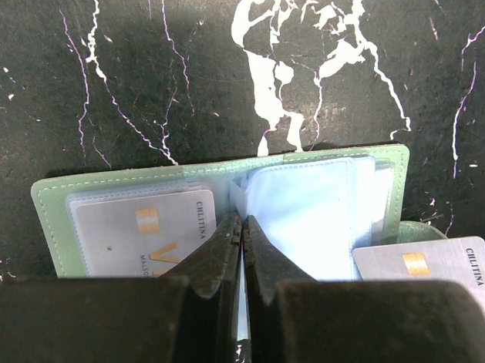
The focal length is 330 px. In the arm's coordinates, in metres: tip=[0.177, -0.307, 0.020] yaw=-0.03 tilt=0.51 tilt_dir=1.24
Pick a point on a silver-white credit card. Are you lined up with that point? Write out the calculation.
Silver-white credit card: at (453, 259)
Going straight down, the gripper lands at: (239, 216)
Offset right in the picture: about 0.088 m
Offset up in the picture: about -0.011 m
Picture right, in the arm's axes = (cos(yaw), sin(yaw)) = (cos(-0.03), sin(-0.03)) = (1.000, -0.030)
Picture up, in the arm's axes = (-sin(yaw), cos(yaw)) = (0.030, 1.000)
Move = offset right * picture right + offset up * picture up = 0.088 * (1.000, -0.030) + (-0.011) * (0.030, 1.000) = (0.088, -0.014) m
Target = tip + move = (0.177, -0.307) + (0.088, -0.014) = (0.265, -0.321) m
Distance to move = sqrt(0.088^2 + (-0.014)^2) = 0.089 m
Lined up (within 0.02 m)? 0.089 >= 0.02, so no
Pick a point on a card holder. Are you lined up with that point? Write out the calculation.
Card holder: at (58, 189)
Going straight down, the gripper lands at: (239, 216)
Offset right in the picture: about -0.074 m
Offset up in the picture: about 0.019 m
Picture right, in the arm's axes = (cos(yaw), sin(yaw)) = (cos(-0.03), sin(-0.03)) = (1.000, -0.030)
Picture up, in the arm's axes = (-sin(yaw), cos(yaw)) = (0.030, 1.000)
Move = offset right * picture right + offset up * picture up = -0.074 * (1.000, -0.030) + 0.019 * (0.030, 1.000) = (-0.073, 0.021) m
Target = tip + move = (0.177, -0.307) + (-0.073, 0.021) = (0.104, -0.286) m
Distance to move = sqrt((-0.073)^2 + 0.021^2) = 0.076 m
Lined up (within 0.02 m)? 0.076 >= 0.02, so no
